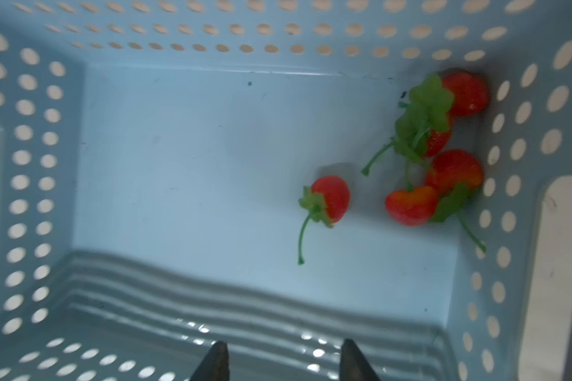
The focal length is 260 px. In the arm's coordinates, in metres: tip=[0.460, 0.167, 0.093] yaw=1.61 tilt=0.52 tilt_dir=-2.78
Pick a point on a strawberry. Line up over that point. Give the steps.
Strawberry: at (412, 207)
Where the gripper would land: (296, 296)
Offset right in the image ≈ 0.065 m
Offset up in the image ≈ 0.054 m
Image right, in the arm's axes = (cos(yaw), sin(yaw)) = (cos(1.61), sin(1.61)) = (-0.039, 0.999)
Image up, in the arm's axes = (-sin(yaw), cos(yaw)) = (-0.999, -0.039)
Move = offset right · image right + offset up · image up = 0.065 · (-0.039, 0.999) + 0.054 · (-0.999, -0.039) = (-0.056, 0.063) m
Target = tip + move = (0.460, 0.167) + (-0.056, 0.063) = (0.404, 0.230) m
Length of the move = √((-0.056)² + 0.063²) = 0.084 m
Lined up already (within 0.02 m)? 0.084 ≥ 0.02, so no
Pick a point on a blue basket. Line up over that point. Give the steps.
Blue basket: at (189, 100)
Where the gripper would land: (296, 296)
Offset right in the image ≈ -0.076 m
Offset up in the image ≈ 0.127 m
Image right, in the arm's axes = (cos(yaw), sin(yaw)) = (cos(1.61), sin(1.61)) = (-0.039, 0.999)
Image up, in the arm's axes = (-sin(yaw), cos(yaw)) = (-0.999, -0.039)
Move = offset right · image right + offset up · image up = -0.076 · (-0.039, 0.999) + 0.127 · (-0.999, -0.039) = (-0.124, -0.081) m
Target = tip + move = (0.460, 0.167) + (-0.124, -0.081) = (0.336, 0.086) m
Length of the move = √((-0.124)² + (-0.081)²) = 0.148 m
Lined up already (within 0.02 m)? 0.148 ≥ 0.02, so no
